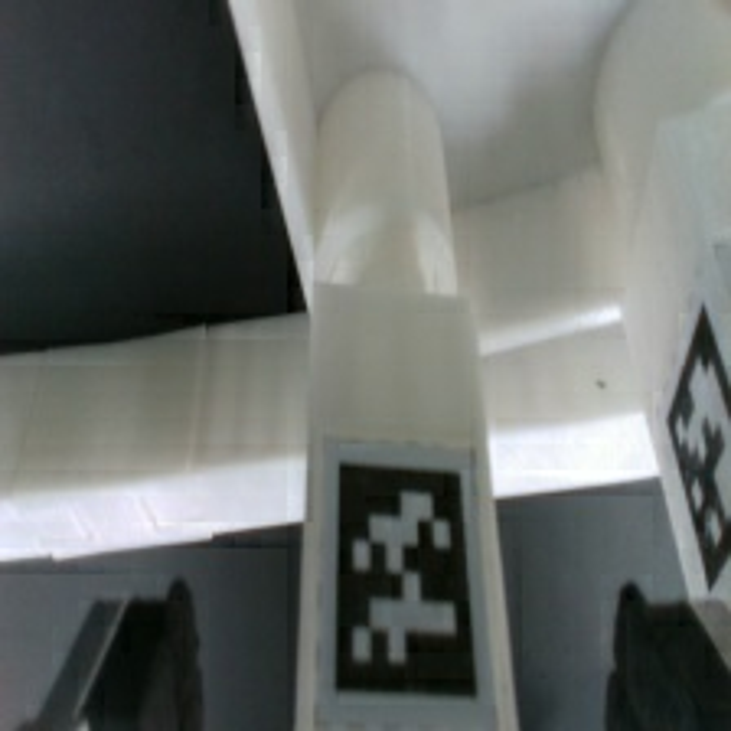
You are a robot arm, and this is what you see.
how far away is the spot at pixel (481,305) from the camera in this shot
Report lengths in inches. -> I'd say 5.4 inches.
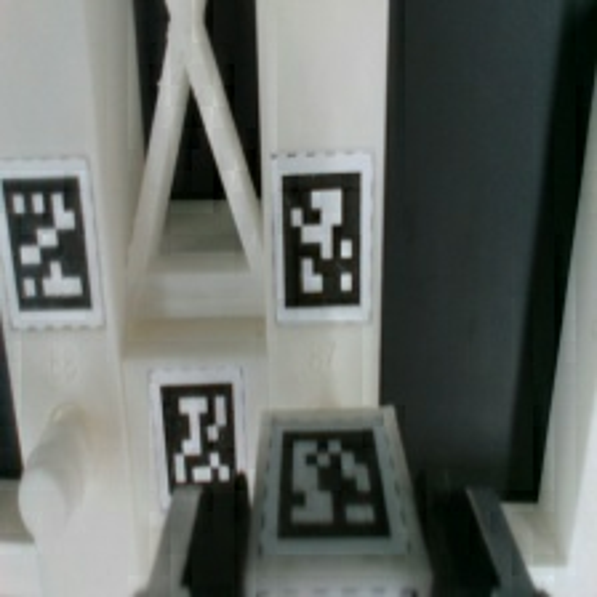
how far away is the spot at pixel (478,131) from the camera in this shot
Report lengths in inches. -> I'd say 7.9 inches.
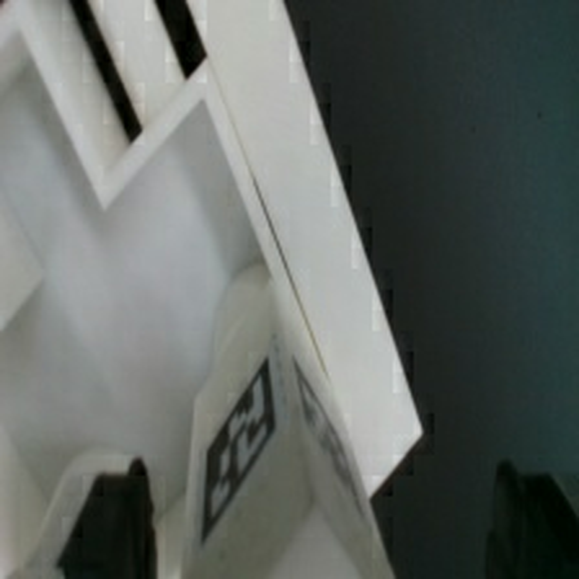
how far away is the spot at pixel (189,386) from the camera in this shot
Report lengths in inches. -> I'd say 5.8 inches.
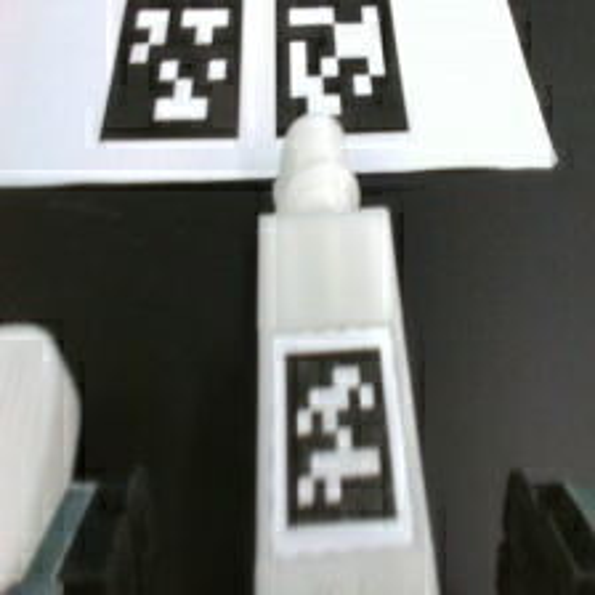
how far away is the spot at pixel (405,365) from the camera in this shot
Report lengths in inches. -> I'd say 3.4 inches.
